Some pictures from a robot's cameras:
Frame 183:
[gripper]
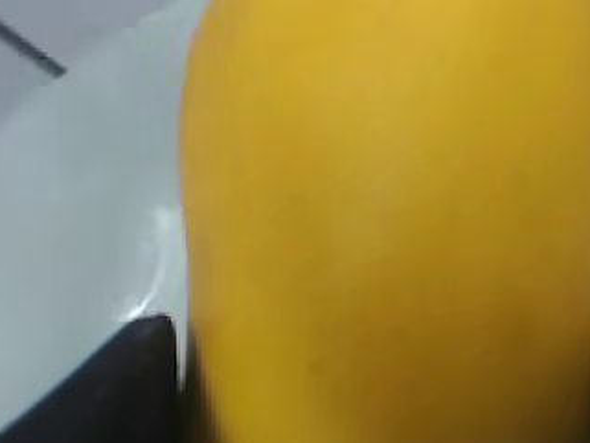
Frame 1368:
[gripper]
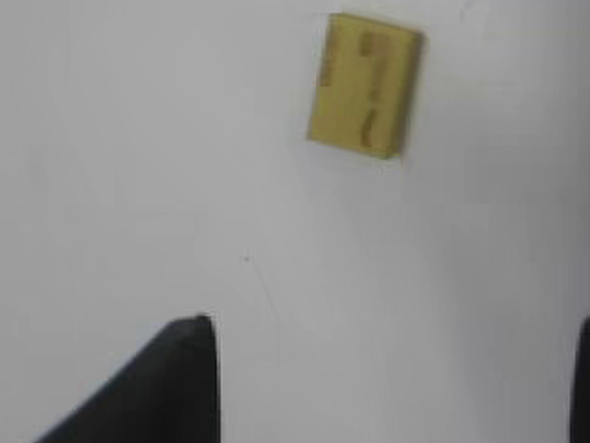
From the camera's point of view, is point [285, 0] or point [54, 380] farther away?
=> Point [54, 380]
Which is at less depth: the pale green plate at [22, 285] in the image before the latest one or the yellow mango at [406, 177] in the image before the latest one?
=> The yellow mango
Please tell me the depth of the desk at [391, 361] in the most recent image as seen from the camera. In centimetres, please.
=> 23.3 cm
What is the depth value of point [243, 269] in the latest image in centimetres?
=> 24.0 cm
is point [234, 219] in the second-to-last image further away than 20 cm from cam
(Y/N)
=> N
